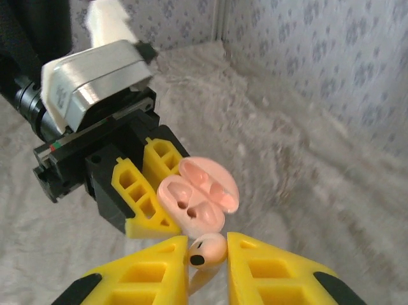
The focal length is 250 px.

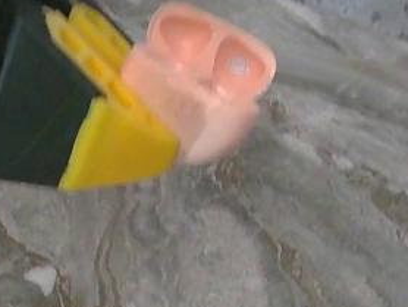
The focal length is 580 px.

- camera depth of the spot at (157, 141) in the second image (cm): 19.2
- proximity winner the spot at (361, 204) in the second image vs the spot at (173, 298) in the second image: spot at (173, 298) in the second image
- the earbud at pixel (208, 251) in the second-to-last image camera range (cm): 8.7
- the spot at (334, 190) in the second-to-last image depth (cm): 41.9
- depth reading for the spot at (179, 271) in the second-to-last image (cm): 6.6
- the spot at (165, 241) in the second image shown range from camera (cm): 36.7
